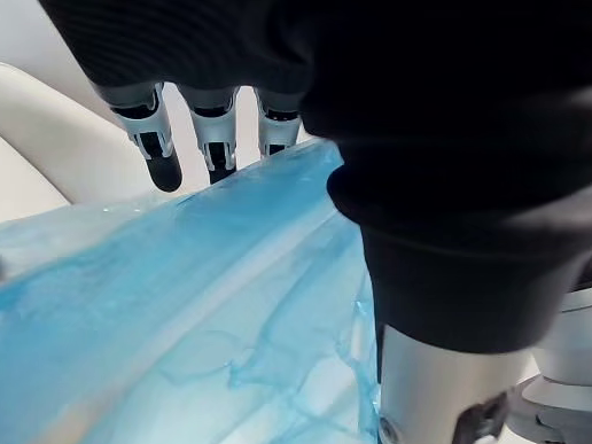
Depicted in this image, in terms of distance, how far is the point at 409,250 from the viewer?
5.6cm

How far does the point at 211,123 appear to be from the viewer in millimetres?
140

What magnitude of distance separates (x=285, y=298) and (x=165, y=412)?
2.55 inches

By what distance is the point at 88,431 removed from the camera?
117 mm

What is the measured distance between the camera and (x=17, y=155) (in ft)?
2.44

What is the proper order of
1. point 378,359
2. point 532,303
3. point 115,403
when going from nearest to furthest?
point 532,303, point 378,359, point 115,403

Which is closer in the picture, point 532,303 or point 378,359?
point 532,303

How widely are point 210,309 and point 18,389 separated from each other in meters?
0.07

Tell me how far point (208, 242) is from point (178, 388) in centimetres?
6.1

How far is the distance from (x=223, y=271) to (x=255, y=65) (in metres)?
0.08

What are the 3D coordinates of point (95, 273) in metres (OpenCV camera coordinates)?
(-0.074, 0.019, 0.125)

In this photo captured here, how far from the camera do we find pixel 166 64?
0.274ft

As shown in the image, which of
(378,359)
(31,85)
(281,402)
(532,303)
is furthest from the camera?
(31,85)

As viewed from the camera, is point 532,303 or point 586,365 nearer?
point 532,303

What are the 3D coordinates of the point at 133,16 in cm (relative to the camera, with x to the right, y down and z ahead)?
(-3.2, -4.1, 7.1)

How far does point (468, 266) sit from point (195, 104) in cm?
11.3

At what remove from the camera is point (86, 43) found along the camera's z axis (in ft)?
0.29

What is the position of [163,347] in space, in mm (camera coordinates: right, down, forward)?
(-51, 48, 128)

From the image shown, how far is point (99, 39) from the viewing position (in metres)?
0.08

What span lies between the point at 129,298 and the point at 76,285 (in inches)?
0.79

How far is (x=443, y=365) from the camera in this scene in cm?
7.3

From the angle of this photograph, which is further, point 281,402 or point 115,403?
point 281,402

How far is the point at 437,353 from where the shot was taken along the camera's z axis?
0.07m
